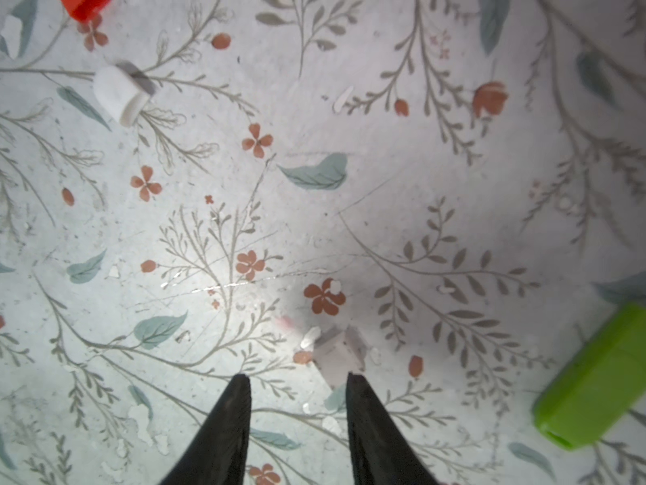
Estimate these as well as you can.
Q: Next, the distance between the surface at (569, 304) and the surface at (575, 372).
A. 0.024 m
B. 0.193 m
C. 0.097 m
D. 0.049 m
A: A
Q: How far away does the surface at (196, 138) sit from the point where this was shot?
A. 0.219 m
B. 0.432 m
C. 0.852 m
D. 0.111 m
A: D
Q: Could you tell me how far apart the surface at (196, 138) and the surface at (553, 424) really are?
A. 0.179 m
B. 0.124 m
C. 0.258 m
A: A
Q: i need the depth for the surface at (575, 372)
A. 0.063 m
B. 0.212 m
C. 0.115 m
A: C
